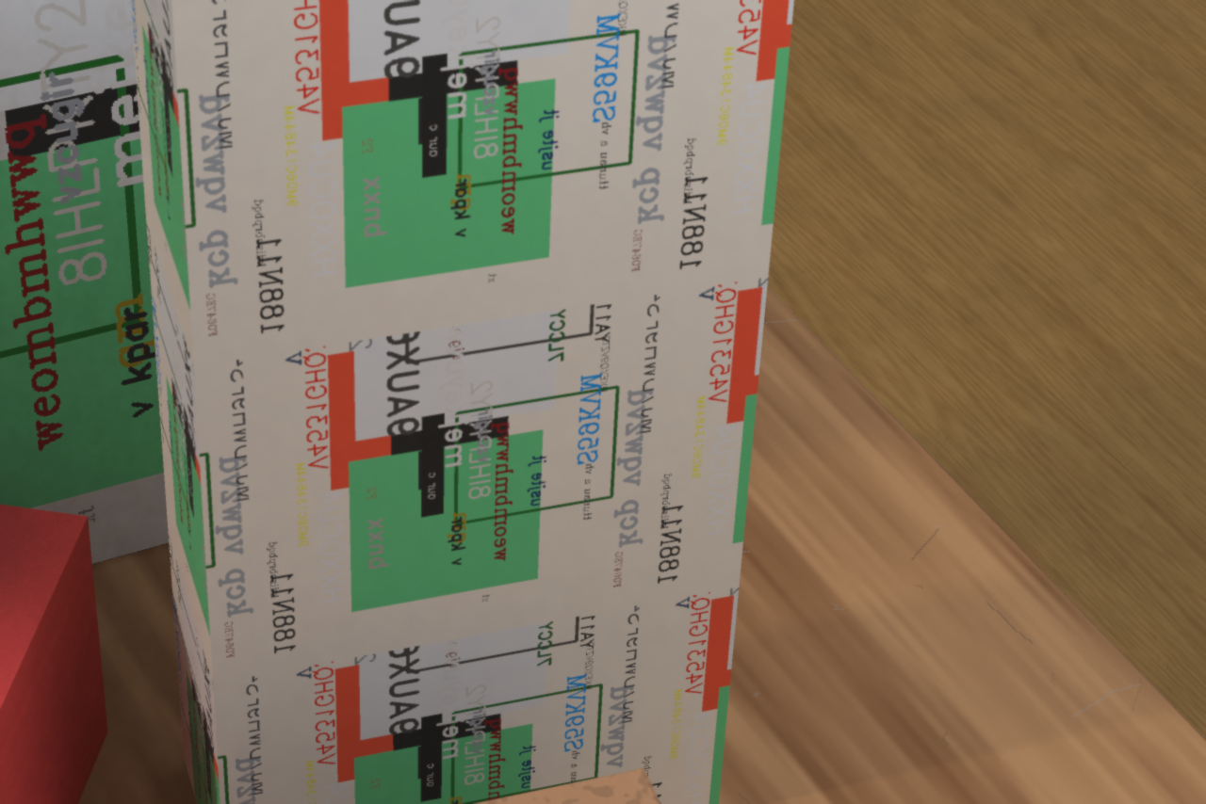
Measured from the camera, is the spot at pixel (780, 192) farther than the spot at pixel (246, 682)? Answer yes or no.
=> yes
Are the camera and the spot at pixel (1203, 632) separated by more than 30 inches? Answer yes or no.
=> yes
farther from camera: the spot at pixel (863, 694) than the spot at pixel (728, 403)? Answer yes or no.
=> yes
